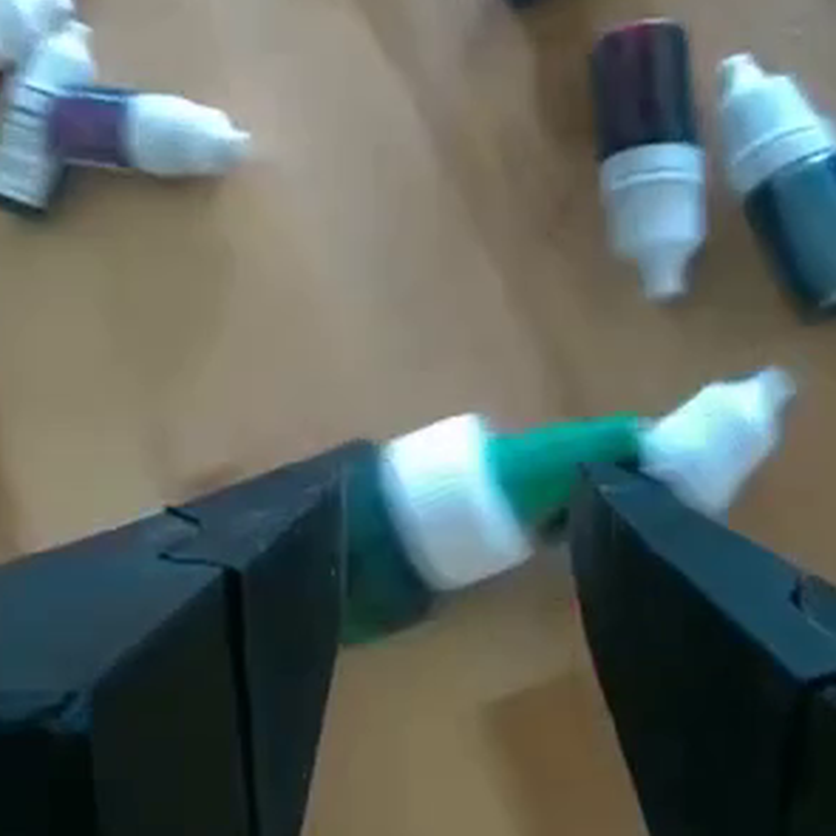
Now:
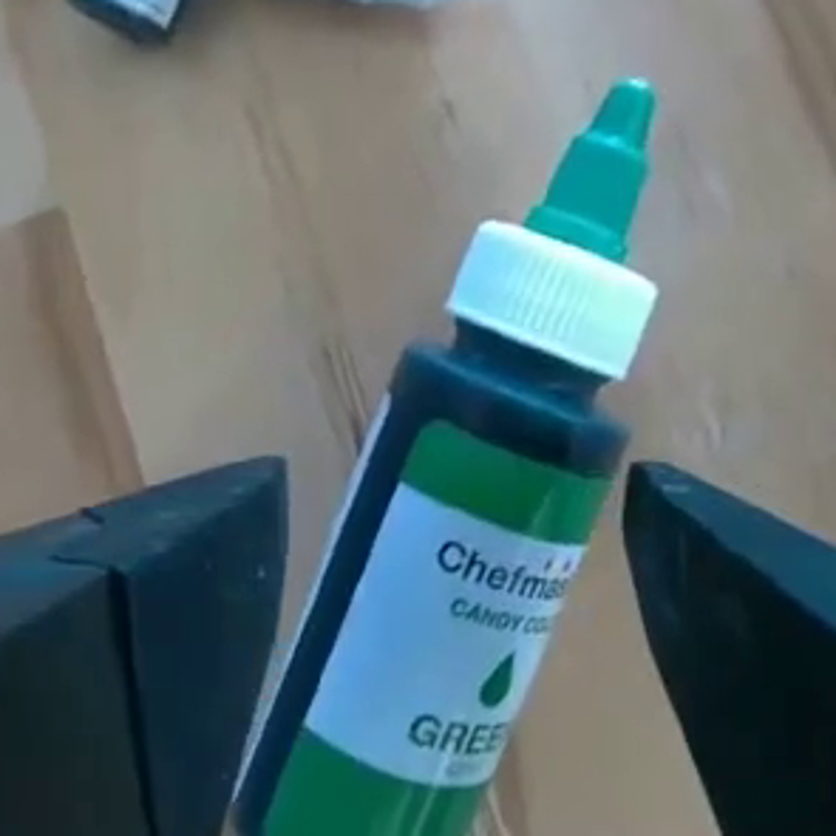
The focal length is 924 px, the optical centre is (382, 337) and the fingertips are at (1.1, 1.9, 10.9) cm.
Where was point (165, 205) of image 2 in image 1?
[47, 336]
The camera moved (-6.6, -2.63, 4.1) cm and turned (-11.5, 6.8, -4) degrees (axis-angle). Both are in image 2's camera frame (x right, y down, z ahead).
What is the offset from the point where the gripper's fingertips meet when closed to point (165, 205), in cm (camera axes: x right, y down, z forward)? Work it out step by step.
In image 1: (47, 336)
Lens distortion: small
Without the rotation = (47, 336) rotated by (11.5, -6.8, 4) degrees = (-86, 113)
Parallax in x = -86 - 165 = -251 px
Pixels from centre = -86 - 382 = -468 px
Depth = (focal length * move right - pixels from centre * move ahead) / parallax = (924 * (-6.6) - (-468) * 4.1) / (-251) = (-6098.4 - (-1918.8)) / (-251) = -4179.6 / (-251) = 16.7 cm
Right of the camera = (x - centre x) * depth / focal length = (165 - 382) * 16.7 / 924 = -3.9 cm
Down from the camera = (y - centre y) * depth / focal length = (205 - 337) * 16.7 / 924 = -2.4 cm
Offset = (right, down, depth) - fingertips = (-3.9, -2.4, 16.7) - (1.1, 1.9, 10.9) = (-5.0, -4.3, 5.8) cm
Between the fingers? no
